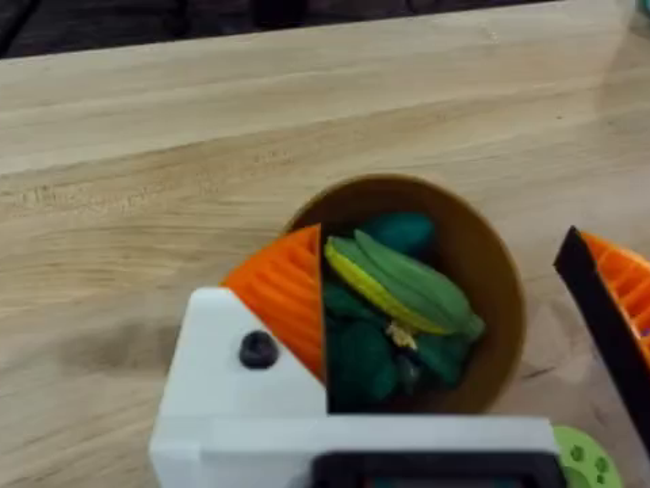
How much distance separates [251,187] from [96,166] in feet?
0.359

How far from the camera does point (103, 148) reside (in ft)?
1.171

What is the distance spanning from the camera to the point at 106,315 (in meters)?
0.308

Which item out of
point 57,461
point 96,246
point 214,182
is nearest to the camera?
point 57,461

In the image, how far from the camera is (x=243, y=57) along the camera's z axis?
0.425 meters

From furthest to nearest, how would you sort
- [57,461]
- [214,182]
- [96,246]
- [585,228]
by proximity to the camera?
[585,228], [214,182], [96,246], [57,461]

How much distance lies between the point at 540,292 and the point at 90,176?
353mm

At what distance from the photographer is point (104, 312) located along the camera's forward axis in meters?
0.309

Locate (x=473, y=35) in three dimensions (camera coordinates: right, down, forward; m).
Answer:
(0.152, -0.214, 0.510)

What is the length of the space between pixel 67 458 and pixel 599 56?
0.616m

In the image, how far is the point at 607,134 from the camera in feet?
1.628

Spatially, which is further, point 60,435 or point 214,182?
point 214,182

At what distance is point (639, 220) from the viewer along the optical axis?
0.456 metres

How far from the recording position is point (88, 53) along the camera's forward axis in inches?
15.40

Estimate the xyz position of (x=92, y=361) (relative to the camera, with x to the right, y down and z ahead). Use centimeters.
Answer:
(-14.0, 7.1, 29.5)

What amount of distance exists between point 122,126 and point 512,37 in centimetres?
40.4

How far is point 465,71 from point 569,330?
0.860 ft

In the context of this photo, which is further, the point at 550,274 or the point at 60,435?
the point at 550,274

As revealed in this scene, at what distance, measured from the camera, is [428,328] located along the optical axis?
0.937 ft

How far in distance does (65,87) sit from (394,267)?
283 mm

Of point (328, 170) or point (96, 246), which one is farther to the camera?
point (328, 170)

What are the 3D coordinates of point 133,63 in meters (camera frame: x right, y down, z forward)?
(-0.153, -0.145, 0.396)

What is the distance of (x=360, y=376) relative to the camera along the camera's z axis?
27.5 centimetres
